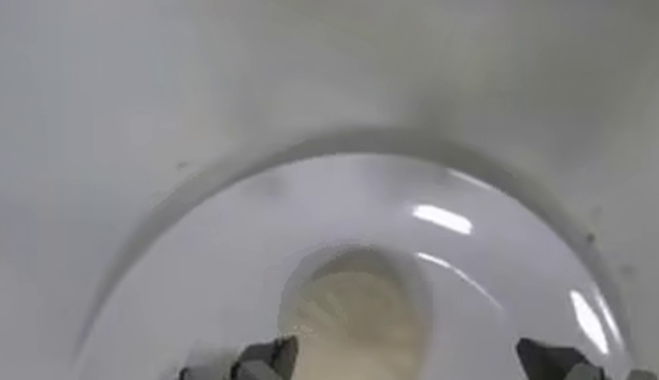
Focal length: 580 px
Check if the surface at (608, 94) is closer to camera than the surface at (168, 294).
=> Nope
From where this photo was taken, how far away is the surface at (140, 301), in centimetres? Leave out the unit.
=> 31.2
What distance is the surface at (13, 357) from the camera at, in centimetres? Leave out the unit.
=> 32.0
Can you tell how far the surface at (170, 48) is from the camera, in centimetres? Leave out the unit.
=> 35.2
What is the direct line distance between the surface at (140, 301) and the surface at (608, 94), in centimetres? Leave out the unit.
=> 31.4
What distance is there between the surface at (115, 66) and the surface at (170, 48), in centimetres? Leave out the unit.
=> 3.2
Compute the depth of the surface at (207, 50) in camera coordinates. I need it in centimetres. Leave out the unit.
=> 35.4
